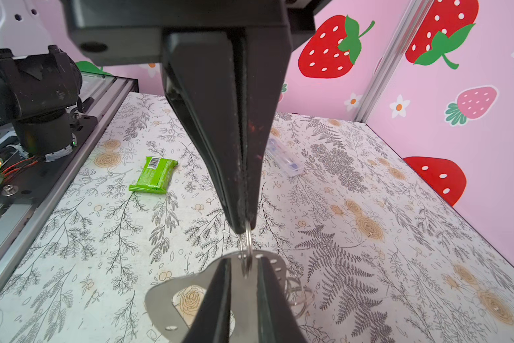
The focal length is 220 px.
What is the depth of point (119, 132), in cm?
43.7
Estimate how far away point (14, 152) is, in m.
0.318
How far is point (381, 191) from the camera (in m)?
0.461
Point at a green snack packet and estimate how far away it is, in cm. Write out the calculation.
Position in the image: (153, 180)
Opposite edges: (146, 192), (160, 157)
Size in the image = √((160 - 146)² + (192 - 157)²) = 38 px
Physical size ≈ 6.2 cm
Distance = focal length × physical size / size in the image = 220 × 6.2 / 38 = 35.9 cm
